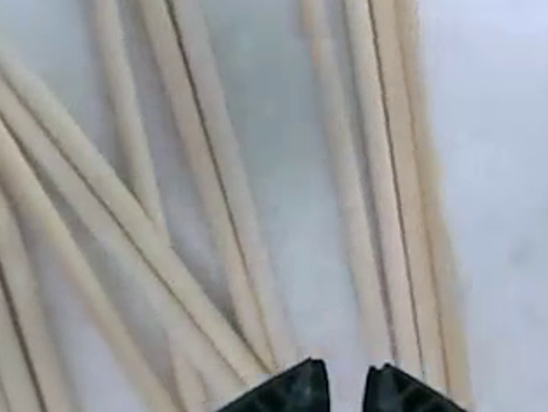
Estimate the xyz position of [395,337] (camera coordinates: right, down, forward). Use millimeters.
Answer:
(28, 30, 179)

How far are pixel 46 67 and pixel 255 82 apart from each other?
4.4 centimetres

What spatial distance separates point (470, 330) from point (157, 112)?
88 mm

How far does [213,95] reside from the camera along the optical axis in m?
0.182

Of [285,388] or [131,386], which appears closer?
[285,388]

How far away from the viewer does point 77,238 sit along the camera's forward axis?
175 mm

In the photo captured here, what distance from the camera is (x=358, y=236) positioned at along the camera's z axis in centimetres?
18.0

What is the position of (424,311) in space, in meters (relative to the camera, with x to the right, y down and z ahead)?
(0.035, 0.025, 0.180)

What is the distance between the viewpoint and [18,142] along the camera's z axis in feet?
0.582

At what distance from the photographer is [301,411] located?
0.119 m

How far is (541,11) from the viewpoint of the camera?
19.5 cm

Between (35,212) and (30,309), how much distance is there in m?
0.020

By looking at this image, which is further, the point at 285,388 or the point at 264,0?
the point at 264,0

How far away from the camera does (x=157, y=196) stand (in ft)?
0.584

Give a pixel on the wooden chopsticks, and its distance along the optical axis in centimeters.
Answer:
[156,219], 17.7 centimeters

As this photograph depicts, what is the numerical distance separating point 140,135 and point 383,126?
0.054 metres

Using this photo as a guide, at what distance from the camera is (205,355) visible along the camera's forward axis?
0.176 metres
